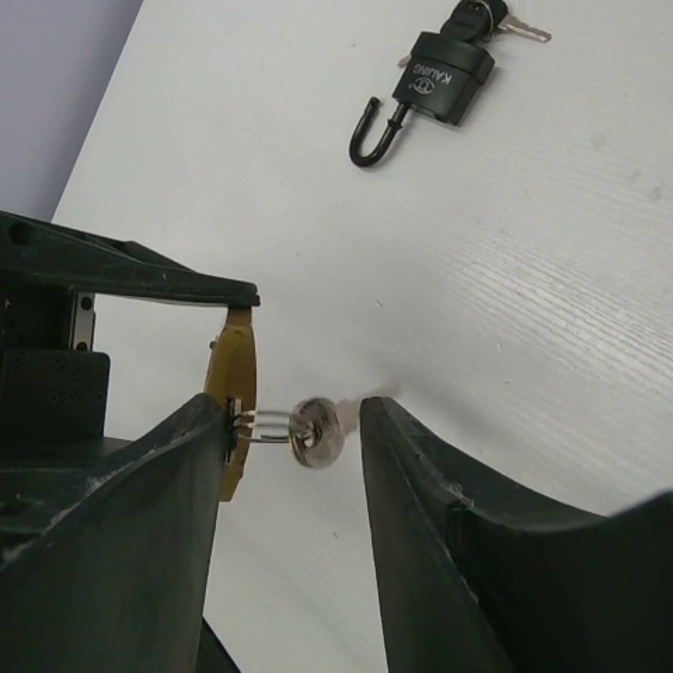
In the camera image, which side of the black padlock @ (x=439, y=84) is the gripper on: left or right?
left
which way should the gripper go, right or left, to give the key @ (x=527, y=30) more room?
left
